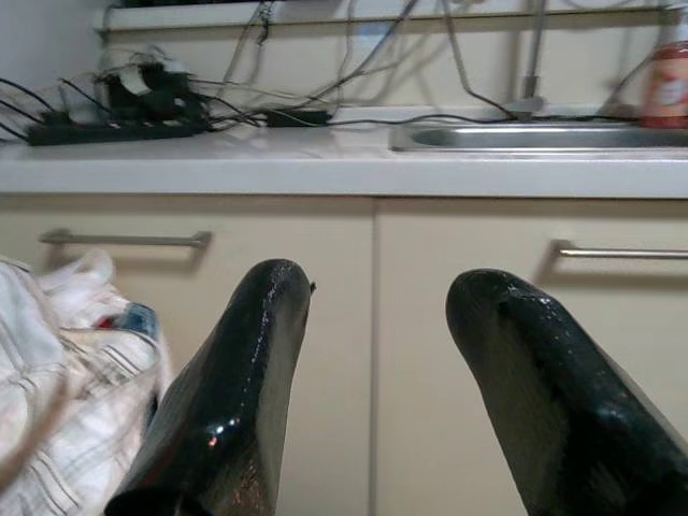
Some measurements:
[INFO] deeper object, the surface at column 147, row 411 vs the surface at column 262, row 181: The surface at column 262, row 181
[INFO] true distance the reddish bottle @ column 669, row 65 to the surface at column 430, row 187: 53.3 cm
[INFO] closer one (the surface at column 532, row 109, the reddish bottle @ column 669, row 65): The reddish bottle @ column 669, row 65
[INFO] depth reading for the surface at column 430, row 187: 40.7 cm
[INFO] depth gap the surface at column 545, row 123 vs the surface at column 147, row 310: 34.2 cm
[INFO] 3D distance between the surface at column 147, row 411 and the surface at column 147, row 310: 12.7 cm
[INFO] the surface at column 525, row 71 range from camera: 78.8 cm
